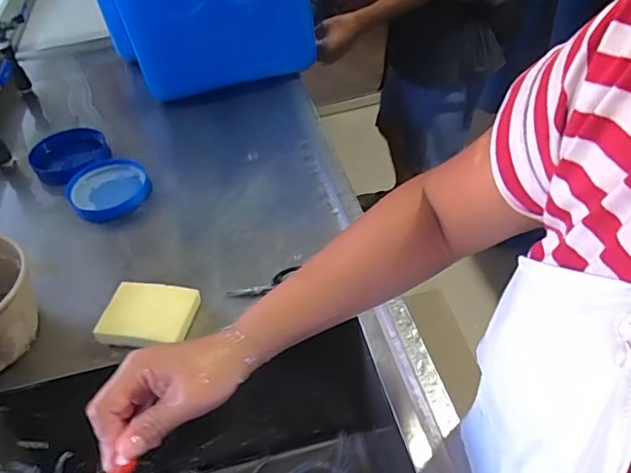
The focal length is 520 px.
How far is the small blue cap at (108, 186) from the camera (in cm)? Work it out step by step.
Opposite edges: (72, 207), (145, 170)
True span ~ 12.6 cm
Span in pixels = sqrt((145 - 72)**2 + (207 - 170)**2) = 82 px
Depth = focal length * true span / span in pixels = 520 * 12.6 / 82 = 79.9 cm
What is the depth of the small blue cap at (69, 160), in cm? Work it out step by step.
Opposite edges: (35, 172), (102, 132)
True span ~ 12.9 cm
Span in pixels = sqrt((102 - 35)**2 + (172 - 132)**2) = 78 px
Depth = focal length * true span / span in pixels = 520 * 12.9 / 78 = 86.0 cm
